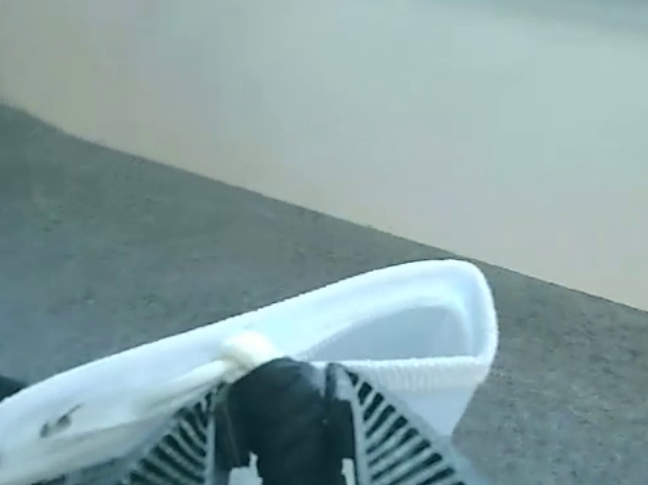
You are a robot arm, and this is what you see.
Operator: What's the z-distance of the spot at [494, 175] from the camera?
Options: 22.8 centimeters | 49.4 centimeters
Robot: 49.4 centimeters
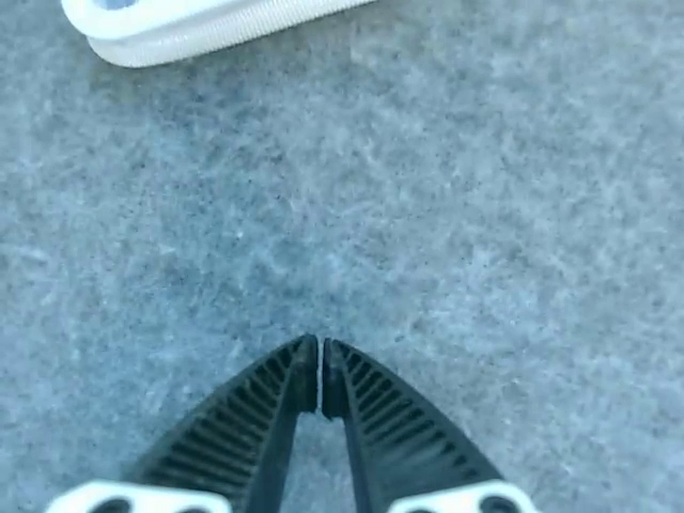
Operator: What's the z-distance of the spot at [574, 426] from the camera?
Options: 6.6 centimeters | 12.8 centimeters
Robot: 12.8 centimeters
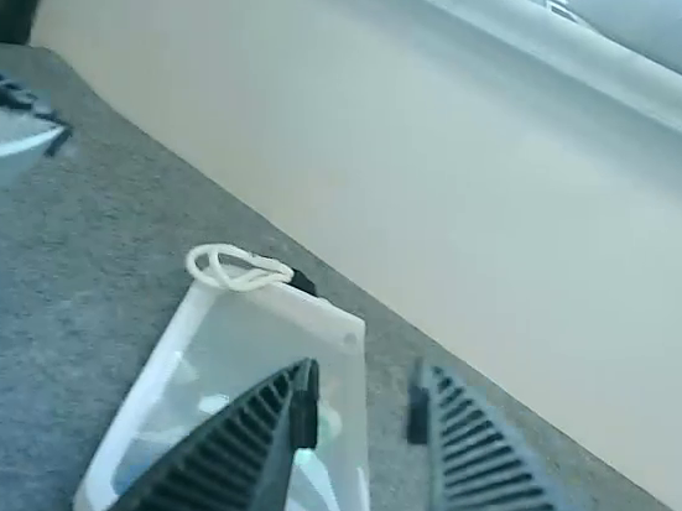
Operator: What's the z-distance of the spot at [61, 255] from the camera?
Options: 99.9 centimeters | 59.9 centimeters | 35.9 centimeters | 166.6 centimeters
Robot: 35.9 centimeters
